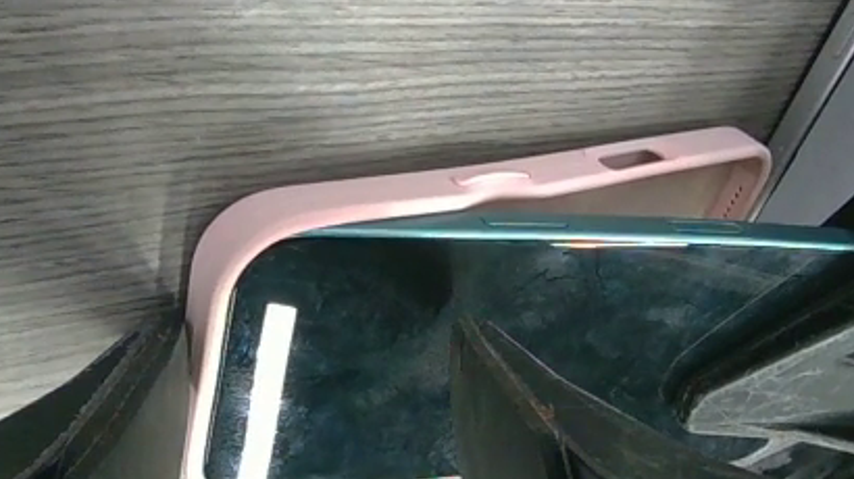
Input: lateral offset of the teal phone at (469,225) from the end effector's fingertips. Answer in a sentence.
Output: Laterally, the teal phone at (469,225) lies away from the gripper tips by 2.6 centimeters right.
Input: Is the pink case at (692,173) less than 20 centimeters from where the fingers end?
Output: yep
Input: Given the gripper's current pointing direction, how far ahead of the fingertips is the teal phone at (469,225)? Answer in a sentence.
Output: Only counting the approach direction, the teal phone at (469,225) is forward of the fingertip plane by 1.2 centimeters.
